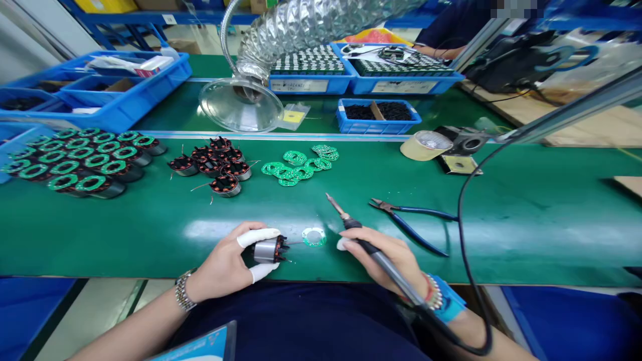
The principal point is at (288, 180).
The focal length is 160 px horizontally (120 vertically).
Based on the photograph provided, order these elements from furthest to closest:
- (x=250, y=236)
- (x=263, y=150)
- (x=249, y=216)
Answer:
(x=263, y=150), (x=249, y=216), (x=250, y=236)

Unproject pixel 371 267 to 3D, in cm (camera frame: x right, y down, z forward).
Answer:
(9.8, 13.7, 18.6)

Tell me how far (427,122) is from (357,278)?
0.97m

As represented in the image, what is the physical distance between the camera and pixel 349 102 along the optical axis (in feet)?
1.54

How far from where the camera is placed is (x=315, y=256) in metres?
0.26

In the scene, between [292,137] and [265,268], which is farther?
[292,137]

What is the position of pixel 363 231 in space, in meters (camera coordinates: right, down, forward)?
(0.088, 0.080, 0.187)

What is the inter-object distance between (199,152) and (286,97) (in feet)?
1.48

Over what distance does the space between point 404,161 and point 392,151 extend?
43 millimetres

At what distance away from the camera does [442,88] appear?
0.56 meters

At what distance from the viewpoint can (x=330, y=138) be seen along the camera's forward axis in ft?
1.42

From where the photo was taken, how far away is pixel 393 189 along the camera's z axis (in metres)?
0.34

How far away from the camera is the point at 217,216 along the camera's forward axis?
0.31m

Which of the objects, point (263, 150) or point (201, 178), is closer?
point (201, 178)

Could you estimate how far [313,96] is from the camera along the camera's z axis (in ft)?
1.99

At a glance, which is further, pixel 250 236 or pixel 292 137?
pixel 292 137

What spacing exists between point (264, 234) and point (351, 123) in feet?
1.34

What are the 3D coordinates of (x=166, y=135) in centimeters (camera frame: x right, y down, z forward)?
(-33.0, -15.8, 42.2)

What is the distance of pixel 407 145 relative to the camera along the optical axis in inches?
15.11

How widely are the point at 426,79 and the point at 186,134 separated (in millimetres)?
810

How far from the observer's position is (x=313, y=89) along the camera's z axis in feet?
1.82

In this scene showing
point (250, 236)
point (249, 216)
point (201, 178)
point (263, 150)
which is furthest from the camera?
point (263, 150)

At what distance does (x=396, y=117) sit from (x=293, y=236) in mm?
475
